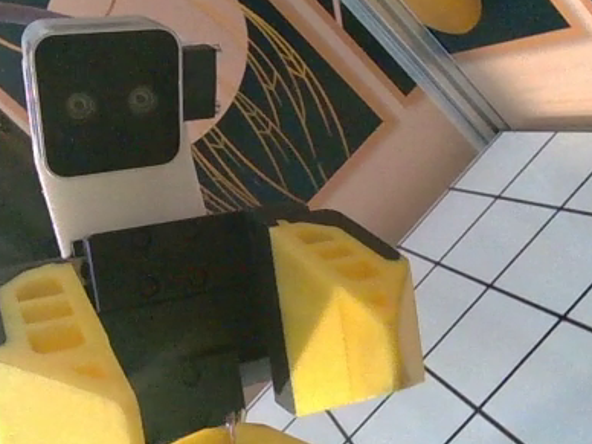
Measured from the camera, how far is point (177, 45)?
0.576ft

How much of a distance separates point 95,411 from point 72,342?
20 mm

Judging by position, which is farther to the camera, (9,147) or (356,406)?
(356,406)

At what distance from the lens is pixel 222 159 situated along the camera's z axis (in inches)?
30.75

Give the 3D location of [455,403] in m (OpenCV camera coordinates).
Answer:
(0.133, 0.153, 0.523)

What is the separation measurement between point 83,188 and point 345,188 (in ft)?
2.18

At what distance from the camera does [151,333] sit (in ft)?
0.60

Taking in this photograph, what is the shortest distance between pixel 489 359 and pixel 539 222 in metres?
0.16

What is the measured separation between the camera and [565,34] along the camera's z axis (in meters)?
0.61

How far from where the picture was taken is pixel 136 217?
18.8 centimetres

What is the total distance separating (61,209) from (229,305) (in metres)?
0.06

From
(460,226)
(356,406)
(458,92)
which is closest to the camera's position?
(356,406)

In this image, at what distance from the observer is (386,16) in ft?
2.58

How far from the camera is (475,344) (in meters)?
0.56

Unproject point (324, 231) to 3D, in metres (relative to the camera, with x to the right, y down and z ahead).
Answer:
(0.008, 0.003, 0.180)

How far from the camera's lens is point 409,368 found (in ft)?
0.44

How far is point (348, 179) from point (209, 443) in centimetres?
75.7

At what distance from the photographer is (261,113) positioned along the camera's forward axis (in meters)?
0.79

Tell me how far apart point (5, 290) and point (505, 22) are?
2.100 feet

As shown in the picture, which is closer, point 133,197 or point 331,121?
point 133,197

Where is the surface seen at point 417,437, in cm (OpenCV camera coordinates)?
(10.2, 18.4, 52.4)

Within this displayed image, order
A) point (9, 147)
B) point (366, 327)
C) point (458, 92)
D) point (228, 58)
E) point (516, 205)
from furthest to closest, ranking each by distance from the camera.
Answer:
point (458, 92), point (228, 58), point (516, 205), point (9, 147), point (366, 327)

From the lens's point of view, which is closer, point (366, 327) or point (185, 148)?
point (366, 327)
